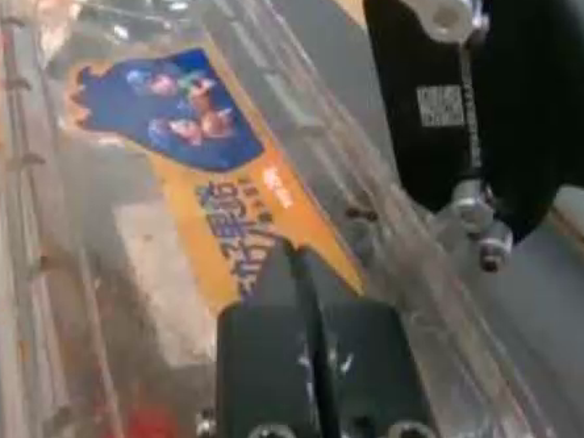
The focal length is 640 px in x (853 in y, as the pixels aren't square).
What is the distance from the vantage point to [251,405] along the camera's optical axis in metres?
0.101

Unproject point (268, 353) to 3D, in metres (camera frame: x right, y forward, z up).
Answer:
(-0.004, 0.112, -0.018)

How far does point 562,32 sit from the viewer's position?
141 millimetres

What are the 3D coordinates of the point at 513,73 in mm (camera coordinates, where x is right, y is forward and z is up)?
(48, 148, 24)

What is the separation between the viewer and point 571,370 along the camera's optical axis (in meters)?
0.250

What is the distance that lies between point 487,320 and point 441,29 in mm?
136

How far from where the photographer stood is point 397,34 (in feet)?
0.515

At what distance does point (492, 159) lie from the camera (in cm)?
16.3

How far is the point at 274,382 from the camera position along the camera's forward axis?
0.105m

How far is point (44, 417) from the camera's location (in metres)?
0.153

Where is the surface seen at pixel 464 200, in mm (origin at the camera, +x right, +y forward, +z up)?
(44, 168, 3)

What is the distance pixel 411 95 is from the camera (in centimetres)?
16.4

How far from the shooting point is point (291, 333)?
11.6 cm

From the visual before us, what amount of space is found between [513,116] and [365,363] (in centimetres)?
6.7

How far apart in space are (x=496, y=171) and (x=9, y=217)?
140 mm
